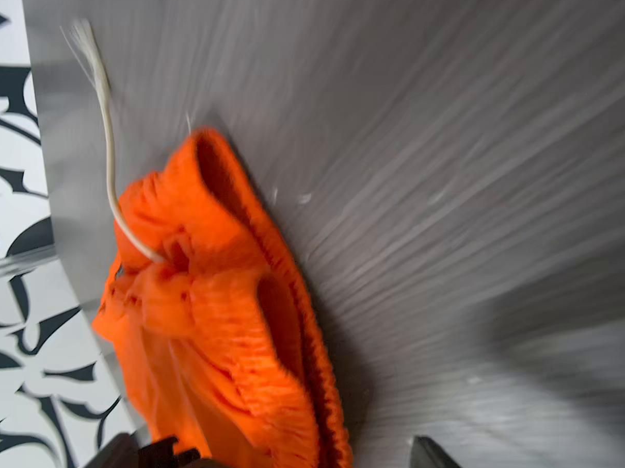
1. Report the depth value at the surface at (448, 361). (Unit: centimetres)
11.1 centimetres
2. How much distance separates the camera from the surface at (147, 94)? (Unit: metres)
0.204 metres
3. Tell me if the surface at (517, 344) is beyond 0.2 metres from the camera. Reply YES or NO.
NO
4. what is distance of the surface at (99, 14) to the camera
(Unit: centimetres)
21.9 centimetres
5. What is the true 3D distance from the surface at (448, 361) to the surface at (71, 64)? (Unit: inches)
14.1 inches
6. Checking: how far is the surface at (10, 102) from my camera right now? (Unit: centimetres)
47.6 centimetres
